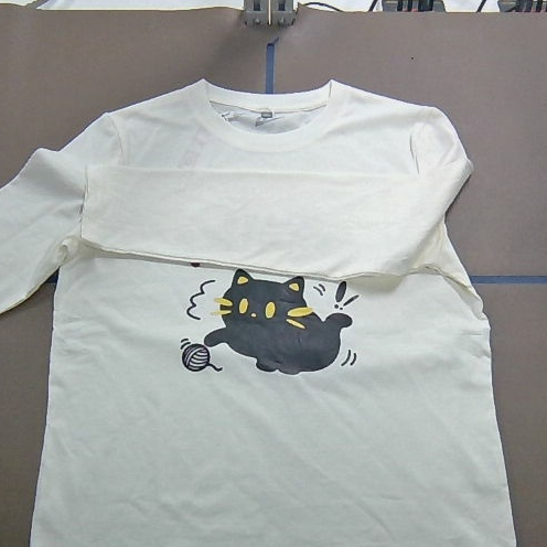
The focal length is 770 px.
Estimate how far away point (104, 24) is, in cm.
102.8
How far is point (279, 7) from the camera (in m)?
1.00
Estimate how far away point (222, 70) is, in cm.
100.8
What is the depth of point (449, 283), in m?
0.89
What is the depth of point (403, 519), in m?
0.80
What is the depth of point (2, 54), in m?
1.01
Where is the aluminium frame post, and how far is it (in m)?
(268, 0), 0.990 m
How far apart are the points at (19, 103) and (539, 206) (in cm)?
66.5
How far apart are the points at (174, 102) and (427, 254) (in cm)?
37.9
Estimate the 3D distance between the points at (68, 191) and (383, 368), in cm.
43.2
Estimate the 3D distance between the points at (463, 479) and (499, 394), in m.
0.11
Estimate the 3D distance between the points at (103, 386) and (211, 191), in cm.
27.3
